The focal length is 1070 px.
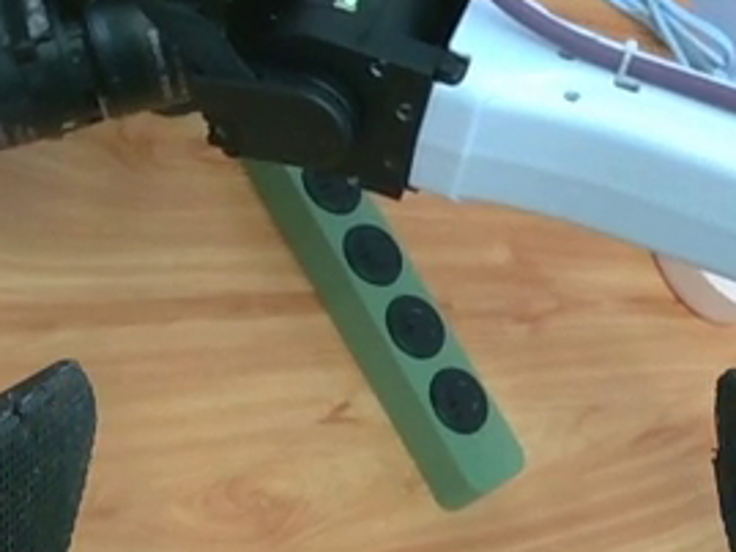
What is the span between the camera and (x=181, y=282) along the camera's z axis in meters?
0.536

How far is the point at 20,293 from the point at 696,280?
0.459 metres

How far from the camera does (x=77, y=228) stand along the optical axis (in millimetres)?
519

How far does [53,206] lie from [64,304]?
0.172 feet

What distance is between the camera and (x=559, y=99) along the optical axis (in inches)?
13.00

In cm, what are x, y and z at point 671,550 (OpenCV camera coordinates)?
(18.1, 16.4, 63.2)

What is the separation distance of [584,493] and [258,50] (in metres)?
0.373

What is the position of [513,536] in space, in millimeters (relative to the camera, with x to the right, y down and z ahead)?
(78, 140, 572)

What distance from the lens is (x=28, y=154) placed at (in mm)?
522

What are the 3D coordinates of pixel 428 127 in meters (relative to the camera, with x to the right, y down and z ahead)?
(0.019, -0.048, 0.339)

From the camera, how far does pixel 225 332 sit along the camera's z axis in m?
0.537

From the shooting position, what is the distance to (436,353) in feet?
1.850

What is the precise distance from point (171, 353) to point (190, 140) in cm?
12.9

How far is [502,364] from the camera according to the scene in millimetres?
628

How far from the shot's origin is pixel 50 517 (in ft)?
0.436

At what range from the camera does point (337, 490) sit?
0.529 m

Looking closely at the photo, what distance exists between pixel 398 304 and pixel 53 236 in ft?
0.580
